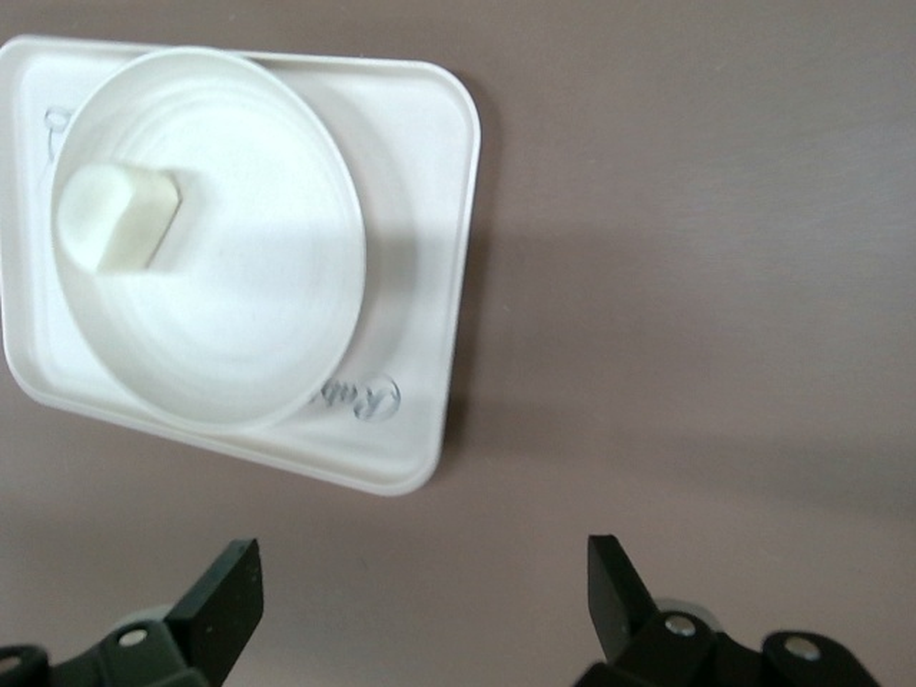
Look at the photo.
* **side shift to align with the bun (centimeters; positive means right):** -17.1
* **the plate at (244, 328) gripper-relative location (centimeters; count right and up and forward as positive):** [-11.4, 5.1, 16.5]
* **distance from fingertips to the tray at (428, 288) (centimeters):** 15.0
* **the bun distance along gripper axis (centimeters):** 14.5
* **vertical gripper jog to the bun in wrist frame (centimeters; use signs: + is up):** 11.4
